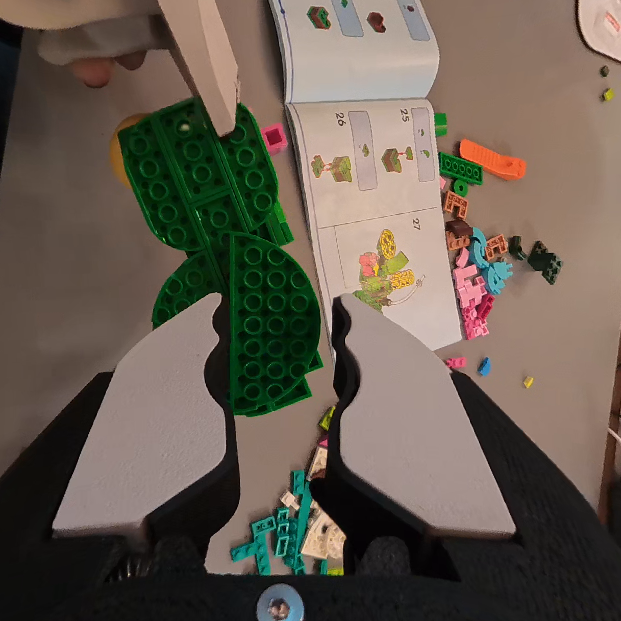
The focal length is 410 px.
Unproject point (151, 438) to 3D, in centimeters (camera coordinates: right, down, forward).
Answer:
(-3.0, 2.4, 7.4)

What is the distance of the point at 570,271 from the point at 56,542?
0.484 meters

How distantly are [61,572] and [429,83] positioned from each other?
0.364 meters

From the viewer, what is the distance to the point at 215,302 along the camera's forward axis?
0.117 m

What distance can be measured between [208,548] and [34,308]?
179 mm

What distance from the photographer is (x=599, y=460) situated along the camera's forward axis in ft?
1.528

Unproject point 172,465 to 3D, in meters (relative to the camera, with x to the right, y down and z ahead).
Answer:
(-0.025, 0.027, 0.069)

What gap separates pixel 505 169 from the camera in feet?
1.224

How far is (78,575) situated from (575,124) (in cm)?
52.4

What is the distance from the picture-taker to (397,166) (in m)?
0.319

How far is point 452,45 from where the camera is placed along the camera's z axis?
351 mm

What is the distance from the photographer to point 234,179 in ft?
0.465

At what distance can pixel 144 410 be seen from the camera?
0.080m

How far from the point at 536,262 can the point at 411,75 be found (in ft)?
0.668

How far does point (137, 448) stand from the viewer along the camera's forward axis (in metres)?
0.072

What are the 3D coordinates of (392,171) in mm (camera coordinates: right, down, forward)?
(59, -103, 317)

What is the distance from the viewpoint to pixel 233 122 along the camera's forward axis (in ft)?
0.446
